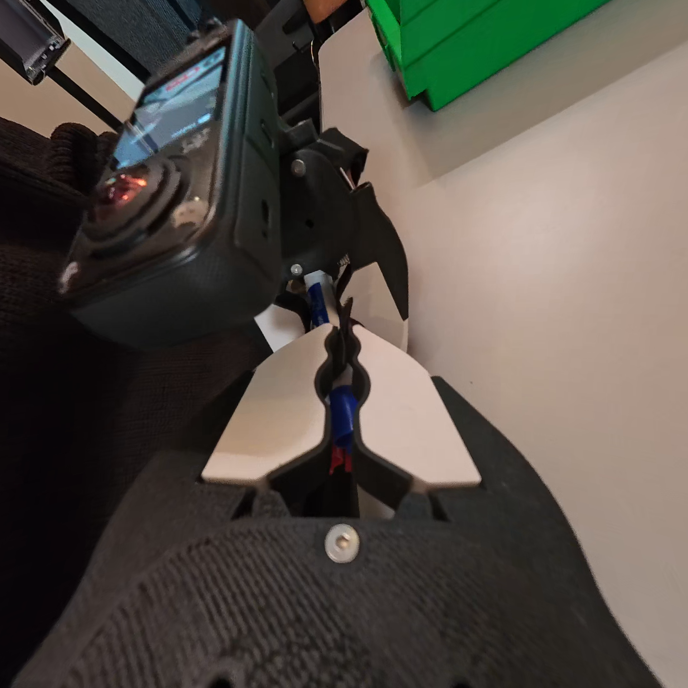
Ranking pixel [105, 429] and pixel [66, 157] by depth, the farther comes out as pixel [66, 157].
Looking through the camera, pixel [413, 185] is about 261 millimetres away.
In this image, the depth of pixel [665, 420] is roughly 135 millimetres.
